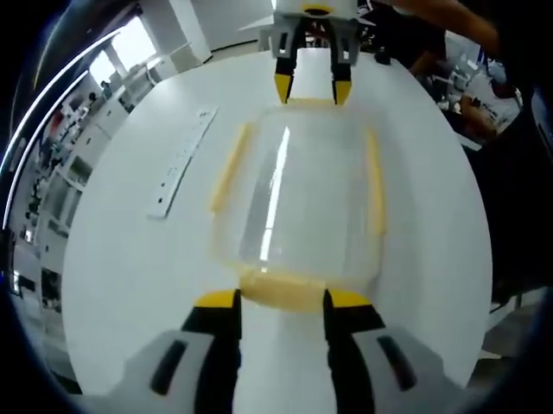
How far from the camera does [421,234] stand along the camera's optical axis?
7.34 inches

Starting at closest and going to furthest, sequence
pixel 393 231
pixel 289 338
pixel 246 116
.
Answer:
pixel 289 338 → pixel 393 231 → pixel 246 116

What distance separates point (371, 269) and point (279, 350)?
0.464 ft

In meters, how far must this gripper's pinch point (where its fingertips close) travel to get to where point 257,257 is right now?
0.09

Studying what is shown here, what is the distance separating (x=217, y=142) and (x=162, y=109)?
1.249ft

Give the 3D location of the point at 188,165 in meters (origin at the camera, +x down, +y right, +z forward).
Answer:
(-0.076, -0.167, 0.300)

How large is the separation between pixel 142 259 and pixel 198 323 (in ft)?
0.84

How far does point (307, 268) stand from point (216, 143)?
0.27m

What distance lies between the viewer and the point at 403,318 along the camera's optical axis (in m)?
0.15

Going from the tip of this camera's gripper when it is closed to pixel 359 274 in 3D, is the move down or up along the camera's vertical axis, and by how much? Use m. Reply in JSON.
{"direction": "down", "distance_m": 0.028}

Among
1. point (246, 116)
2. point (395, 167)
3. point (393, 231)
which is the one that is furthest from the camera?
point (246, 116)

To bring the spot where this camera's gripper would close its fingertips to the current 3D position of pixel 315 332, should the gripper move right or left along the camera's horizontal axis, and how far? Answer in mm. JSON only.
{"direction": "right", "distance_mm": 43}

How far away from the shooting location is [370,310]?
2.99 inches

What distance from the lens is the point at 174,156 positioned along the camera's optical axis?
321 millimetres

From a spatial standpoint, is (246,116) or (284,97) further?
(246,116)

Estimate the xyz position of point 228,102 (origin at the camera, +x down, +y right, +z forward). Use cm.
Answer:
(-25.2, -12.3, 37.7)

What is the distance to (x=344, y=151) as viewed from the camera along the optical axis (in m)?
0.26

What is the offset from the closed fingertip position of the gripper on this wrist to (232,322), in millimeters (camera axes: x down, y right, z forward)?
(6, -20, -51)

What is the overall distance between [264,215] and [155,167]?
0.28 meters

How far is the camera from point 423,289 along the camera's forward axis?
0.510 feet

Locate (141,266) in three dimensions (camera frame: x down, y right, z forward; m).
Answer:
(0.101, -0.230, 0.226)

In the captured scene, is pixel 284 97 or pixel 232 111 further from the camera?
pixel 232 111

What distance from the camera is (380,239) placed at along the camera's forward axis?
0.20m

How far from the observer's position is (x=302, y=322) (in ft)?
0.56

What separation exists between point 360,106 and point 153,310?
0.52 m

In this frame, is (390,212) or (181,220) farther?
(181,220)

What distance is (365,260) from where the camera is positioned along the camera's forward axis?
18.9cm
